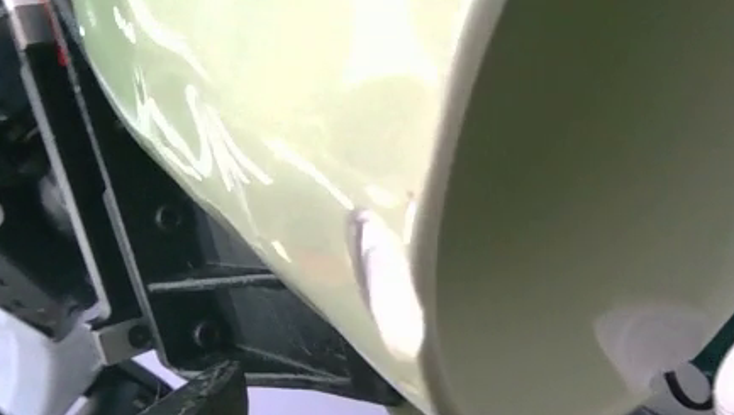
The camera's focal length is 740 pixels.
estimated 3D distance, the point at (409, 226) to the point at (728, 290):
77 millimetres.
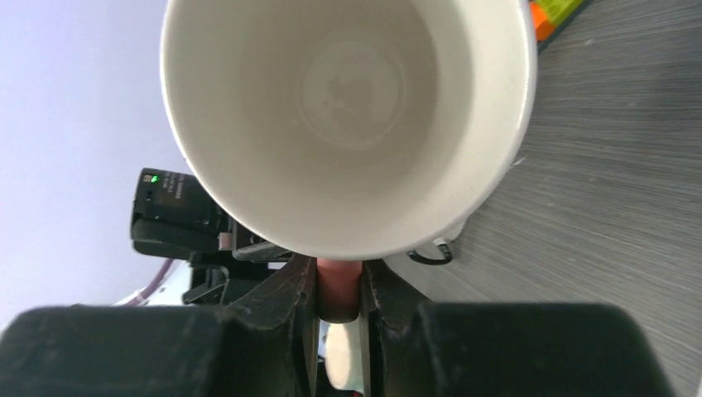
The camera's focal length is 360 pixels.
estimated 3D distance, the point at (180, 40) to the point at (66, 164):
743 millimetres.
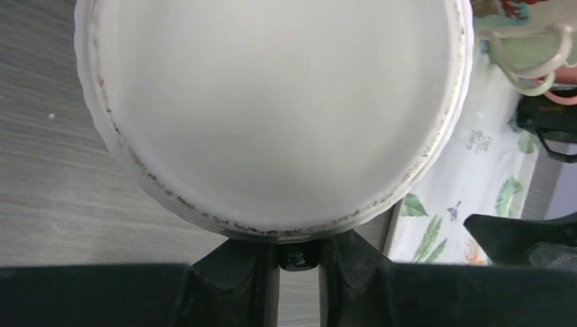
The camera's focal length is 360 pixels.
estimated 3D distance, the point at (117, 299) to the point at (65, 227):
265 millimetres.
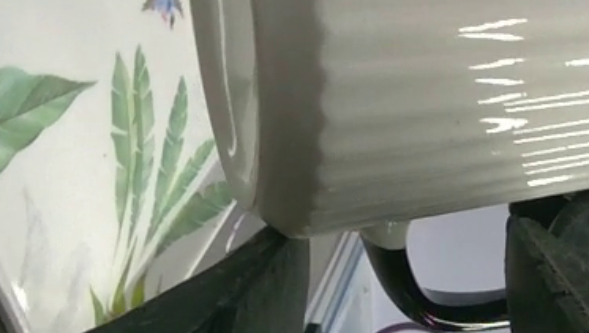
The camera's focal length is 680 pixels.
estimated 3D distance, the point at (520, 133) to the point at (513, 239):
30 millimetres.
